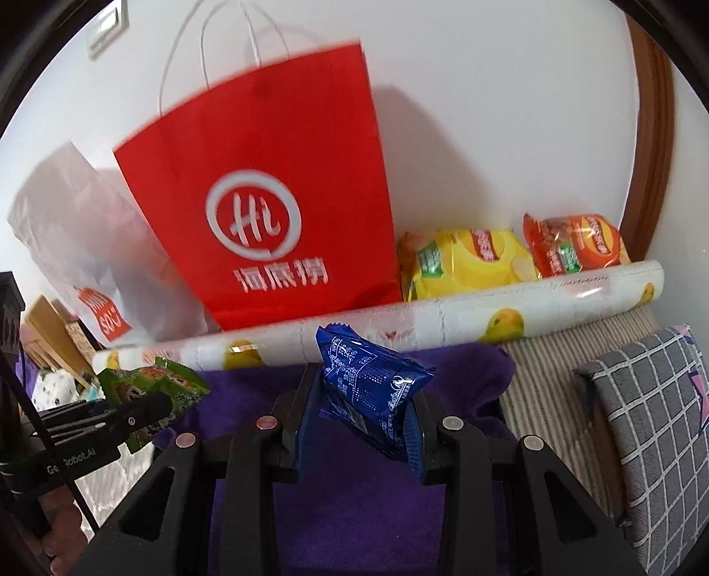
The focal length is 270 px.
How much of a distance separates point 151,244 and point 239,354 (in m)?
0.181

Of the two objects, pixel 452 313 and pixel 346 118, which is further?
pixel 452 313

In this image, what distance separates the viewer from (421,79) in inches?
8.89

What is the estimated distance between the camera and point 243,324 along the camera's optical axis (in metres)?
0.299

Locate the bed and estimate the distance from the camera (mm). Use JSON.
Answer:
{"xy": [554, 355], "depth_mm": 234}

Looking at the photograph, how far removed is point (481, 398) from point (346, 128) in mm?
222

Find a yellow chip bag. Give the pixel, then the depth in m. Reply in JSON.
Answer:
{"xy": [461, 262], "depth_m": 0.284}

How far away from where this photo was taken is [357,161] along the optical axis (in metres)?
0.178

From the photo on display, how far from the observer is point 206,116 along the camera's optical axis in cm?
14.0

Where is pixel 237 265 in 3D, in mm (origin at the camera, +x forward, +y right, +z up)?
(242, -118, 35)

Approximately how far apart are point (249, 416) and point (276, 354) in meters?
0.074

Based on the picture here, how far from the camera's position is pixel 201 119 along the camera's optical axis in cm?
14.1

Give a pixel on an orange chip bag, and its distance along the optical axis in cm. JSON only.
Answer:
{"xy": [576, 244], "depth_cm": 27.7}

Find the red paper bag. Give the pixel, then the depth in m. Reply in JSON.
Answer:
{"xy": [266, 200], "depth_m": 0.194}

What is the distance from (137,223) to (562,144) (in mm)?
569

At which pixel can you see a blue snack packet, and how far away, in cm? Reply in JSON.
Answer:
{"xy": [370, 381], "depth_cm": 9.0}

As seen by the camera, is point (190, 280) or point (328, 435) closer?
point (328, 435)

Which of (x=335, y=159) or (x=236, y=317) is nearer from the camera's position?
(x=335, y=159)

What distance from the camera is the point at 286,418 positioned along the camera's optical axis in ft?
0.248

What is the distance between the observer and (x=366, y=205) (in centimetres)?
20.4

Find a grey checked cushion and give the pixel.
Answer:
(656, 421)

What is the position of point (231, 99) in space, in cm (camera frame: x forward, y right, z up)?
(13.5, -8.9, 14.0)

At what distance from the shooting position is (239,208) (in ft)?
0.647
